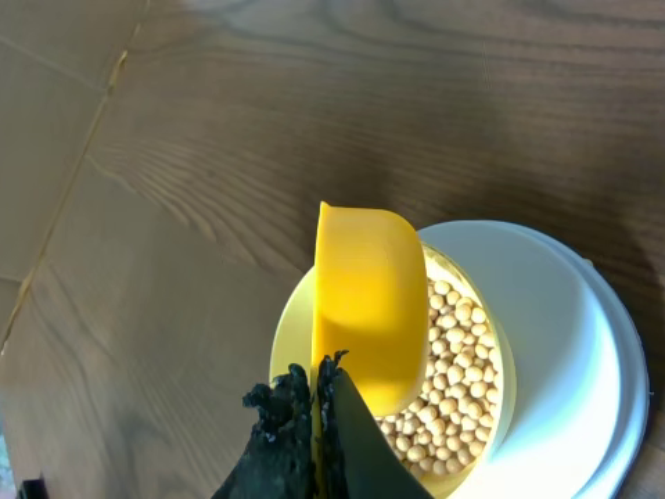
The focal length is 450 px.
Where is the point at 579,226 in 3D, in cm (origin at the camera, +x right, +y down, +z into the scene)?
(12.5, -1.2, 23.7)

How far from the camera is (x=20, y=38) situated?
0.682 metres

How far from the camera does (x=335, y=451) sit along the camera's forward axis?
0.214 ft

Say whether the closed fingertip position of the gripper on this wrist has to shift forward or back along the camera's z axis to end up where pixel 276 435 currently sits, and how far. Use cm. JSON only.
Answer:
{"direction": "back", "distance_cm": 2.3}

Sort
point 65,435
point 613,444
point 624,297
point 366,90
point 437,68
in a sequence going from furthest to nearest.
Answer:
point 65,435 > point 366,90 > point 437,68 > point 624,297 > point 613,444

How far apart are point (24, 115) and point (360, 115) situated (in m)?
0.659

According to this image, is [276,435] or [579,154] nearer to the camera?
[276,435]

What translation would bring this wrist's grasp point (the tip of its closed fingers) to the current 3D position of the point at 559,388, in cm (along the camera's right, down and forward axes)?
(9.8, 2.2, 9.4)

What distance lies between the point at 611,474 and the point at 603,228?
0.112 metres

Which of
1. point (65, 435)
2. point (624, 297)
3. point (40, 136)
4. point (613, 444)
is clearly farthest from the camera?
point (40, 136)

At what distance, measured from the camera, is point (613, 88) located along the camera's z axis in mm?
245

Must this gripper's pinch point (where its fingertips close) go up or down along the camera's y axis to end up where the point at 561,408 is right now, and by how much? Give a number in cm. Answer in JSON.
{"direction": "down", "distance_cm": 2.9}

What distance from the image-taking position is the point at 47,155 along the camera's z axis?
756 mm

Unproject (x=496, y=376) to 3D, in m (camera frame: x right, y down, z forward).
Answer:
(0.071, 0.055, 0.200)

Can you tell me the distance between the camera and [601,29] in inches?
10.14

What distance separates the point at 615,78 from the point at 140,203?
0.524 m

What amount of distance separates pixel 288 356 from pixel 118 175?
1.770 feet

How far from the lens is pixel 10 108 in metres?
0.700

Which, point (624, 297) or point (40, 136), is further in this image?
point (40, 136)

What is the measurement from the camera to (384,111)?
34.5 centimetres

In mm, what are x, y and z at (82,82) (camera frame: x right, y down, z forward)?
(-442, -295, 757)

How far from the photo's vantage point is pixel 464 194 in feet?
0.929

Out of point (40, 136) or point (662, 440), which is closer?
point (662, 440)

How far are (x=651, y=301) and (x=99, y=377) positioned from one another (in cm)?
54.4

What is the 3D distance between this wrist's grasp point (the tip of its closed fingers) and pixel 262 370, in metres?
0.270

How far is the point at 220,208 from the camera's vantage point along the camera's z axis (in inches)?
17.80

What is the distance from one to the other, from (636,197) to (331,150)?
21.4cm
